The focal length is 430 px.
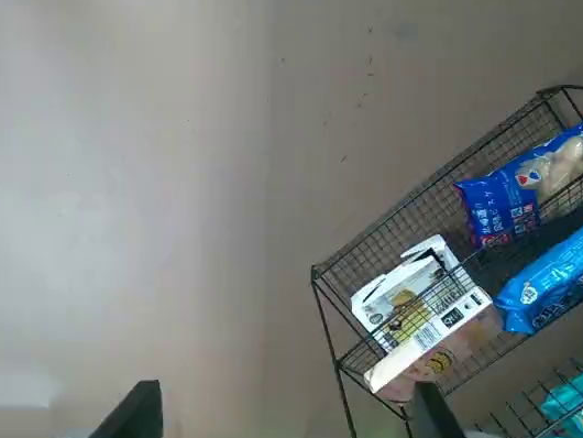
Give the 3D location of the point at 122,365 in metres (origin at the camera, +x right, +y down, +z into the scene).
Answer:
(-0.266, 0.233, 0.676)

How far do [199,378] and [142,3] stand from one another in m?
0.547

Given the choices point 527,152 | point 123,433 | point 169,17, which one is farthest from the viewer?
point 169,17

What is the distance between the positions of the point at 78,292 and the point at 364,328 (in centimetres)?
43.9

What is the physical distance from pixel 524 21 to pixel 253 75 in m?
0.364

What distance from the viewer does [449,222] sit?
23.51 inches

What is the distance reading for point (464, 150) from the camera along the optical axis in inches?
22.87

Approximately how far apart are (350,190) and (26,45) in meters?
0.488

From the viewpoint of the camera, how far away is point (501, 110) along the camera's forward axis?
0.569 meters

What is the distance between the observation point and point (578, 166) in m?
0.527

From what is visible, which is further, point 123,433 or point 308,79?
point 308,79

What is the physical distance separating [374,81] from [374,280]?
27.2cm

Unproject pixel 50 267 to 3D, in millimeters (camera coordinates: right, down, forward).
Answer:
(-366, 75, 660)

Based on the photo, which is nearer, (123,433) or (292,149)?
(123,433)

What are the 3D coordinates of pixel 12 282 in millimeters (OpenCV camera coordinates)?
(-427, 98, 668)

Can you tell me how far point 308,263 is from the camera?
2.049ft

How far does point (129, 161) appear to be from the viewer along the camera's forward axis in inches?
24.56

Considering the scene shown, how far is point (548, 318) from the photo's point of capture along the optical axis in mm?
425

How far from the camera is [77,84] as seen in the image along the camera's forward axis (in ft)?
2.012

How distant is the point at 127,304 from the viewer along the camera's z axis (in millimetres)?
659

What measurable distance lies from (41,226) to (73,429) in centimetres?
34.1

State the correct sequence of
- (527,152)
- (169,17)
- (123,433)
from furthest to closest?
(169,17) > (527,152) > (123,433)

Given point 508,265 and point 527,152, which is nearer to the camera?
point 527,152
